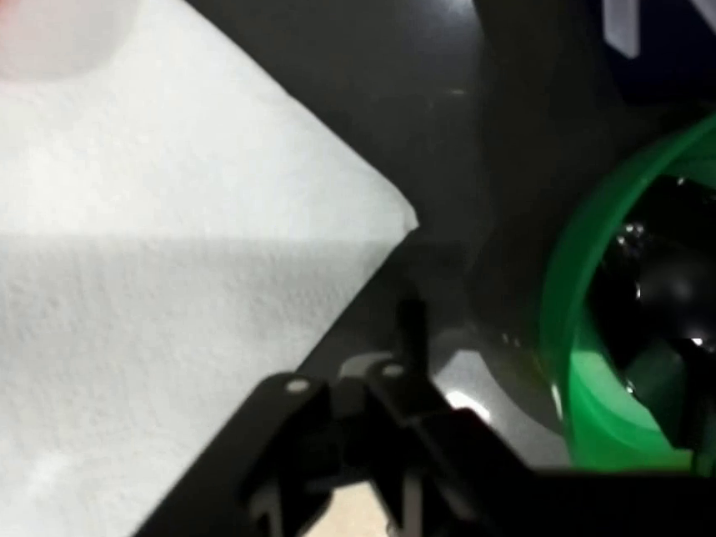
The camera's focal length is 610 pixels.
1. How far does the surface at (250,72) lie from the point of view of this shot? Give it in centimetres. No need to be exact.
around 16cm
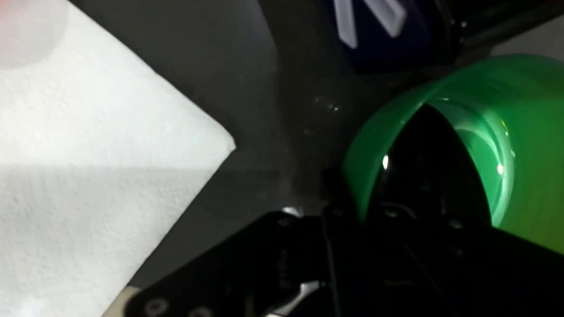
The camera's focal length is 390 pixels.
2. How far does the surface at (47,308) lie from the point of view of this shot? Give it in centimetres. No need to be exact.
around 17cm
